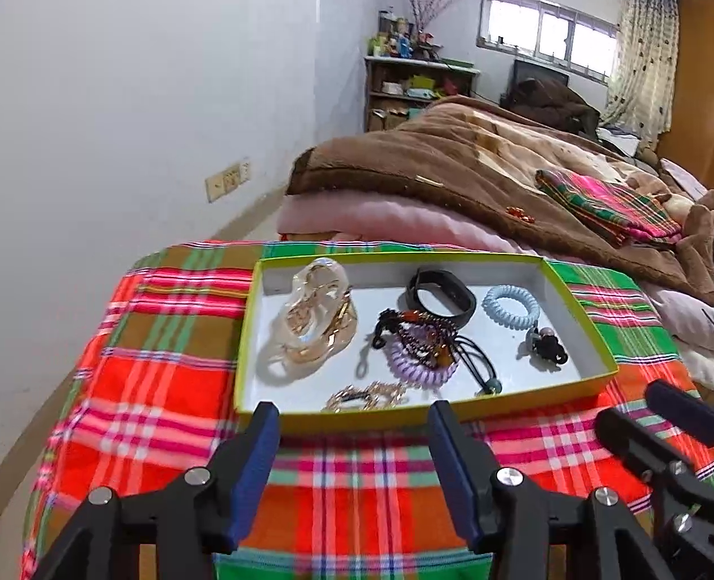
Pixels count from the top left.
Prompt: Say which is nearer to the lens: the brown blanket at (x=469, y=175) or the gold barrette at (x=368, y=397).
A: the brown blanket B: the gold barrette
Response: B

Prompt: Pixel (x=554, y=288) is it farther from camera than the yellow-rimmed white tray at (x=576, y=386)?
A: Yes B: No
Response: A

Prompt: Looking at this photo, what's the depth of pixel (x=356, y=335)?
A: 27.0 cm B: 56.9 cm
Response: A

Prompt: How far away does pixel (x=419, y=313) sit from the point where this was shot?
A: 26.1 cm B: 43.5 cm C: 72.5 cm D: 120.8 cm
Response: A

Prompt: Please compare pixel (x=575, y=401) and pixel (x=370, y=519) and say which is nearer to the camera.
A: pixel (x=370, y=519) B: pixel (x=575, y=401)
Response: A

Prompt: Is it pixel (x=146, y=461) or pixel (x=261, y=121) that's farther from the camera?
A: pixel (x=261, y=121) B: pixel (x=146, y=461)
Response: A

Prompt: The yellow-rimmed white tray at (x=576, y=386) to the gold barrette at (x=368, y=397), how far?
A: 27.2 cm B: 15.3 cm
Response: B

